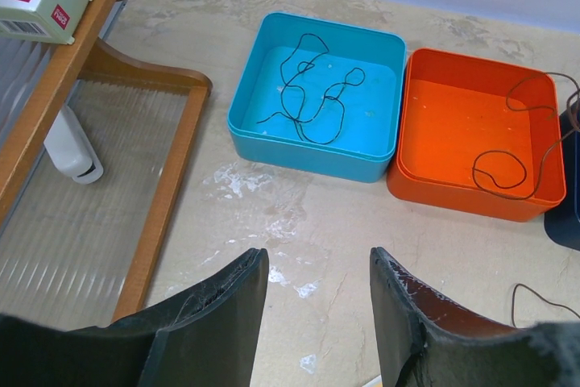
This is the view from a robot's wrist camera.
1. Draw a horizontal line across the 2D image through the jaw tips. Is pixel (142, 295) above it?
No
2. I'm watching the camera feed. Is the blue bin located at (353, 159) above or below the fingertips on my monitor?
Above
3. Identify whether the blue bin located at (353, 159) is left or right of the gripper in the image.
Right
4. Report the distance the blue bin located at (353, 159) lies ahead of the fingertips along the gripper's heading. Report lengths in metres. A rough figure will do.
About 0.20 metres
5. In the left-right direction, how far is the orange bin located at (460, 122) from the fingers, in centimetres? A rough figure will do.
Right 17 centimetres
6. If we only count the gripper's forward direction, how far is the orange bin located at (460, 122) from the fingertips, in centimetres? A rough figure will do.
About 30 centimetres
